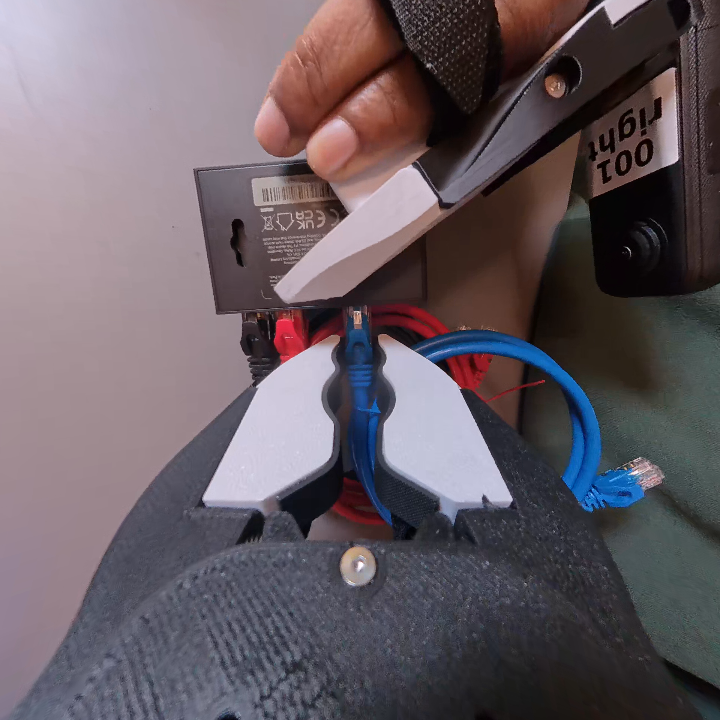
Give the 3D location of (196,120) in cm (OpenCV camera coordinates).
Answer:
(-7.5, -11.0, 13.9)

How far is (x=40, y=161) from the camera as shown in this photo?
0.389 ft

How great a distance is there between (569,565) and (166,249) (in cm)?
17.5

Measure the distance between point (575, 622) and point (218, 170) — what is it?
13.9 centimetres

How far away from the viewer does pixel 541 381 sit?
0.764ft

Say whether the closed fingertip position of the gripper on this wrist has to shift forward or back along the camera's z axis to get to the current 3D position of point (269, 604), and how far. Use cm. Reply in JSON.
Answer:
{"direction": "back", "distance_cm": 9.9}

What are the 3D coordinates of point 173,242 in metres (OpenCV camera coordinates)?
(-0.086, -0.054, 0.139)

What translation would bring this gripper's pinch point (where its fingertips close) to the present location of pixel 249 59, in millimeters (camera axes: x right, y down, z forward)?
(-53, -135, 1)

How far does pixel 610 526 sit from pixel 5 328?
1.096ft

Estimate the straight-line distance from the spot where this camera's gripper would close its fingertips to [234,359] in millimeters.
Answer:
66

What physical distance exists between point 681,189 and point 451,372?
0.370ft

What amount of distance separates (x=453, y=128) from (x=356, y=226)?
36 mm

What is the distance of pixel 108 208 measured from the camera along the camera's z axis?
128 millimetres

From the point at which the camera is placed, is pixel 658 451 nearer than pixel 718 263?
No

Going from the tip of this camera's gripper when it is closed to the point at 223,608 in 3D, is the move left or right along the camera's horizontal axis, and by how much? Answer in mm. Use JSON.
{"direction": "left", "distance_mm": 20}

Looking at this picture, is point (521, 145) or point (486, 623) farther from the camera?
point (521, 145)

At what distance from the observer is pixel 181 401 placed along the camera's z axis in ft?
0.481

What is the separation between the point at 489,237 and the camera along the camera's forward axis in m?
0.218

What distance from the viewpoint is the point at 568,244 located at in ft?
0.753

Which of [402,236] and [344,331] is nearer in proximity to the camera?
[402,236]

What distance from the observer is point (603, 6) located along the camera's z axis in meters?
0.072

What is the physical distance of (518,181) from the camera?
22.3 centimetres

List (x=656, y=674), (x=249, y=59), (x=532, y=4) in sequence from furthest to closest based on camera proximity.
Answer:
(x=249, y=59)
(x=532, y=4)
(x=656, y=674)

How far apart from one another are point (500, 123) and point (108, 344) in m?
0.165

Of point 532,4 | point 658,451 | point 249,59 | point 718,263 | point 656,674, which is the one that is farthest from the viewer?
point 658,451

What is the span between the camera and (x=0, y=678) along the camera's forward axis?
0.127 metres

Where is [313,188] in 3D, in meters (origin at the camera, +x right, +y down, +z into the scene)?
(-0.016, -0.058, 0.102)
